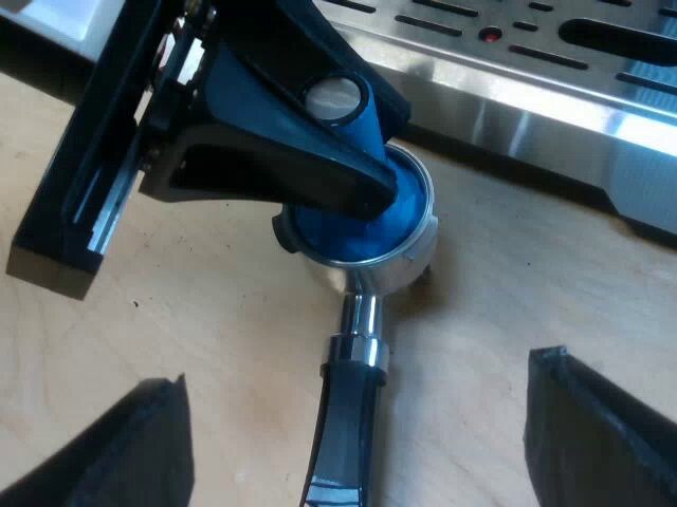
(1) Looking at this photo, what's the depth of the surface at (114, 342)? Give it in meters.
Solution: It's roughly 0.310 m from the lens.
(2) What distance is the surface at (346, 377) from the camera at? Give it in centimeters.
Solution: 24.3 cm from the camera.
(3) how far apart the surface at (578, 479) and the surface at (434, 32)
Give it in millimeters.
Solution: About 257 mm apart.
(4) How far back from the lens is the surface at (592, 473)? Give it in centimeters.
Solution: 9.0 cm or so.
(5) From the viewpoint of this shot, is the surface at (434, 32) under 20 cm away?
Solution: no
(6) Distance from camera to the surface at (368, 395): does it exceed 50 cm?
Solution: no
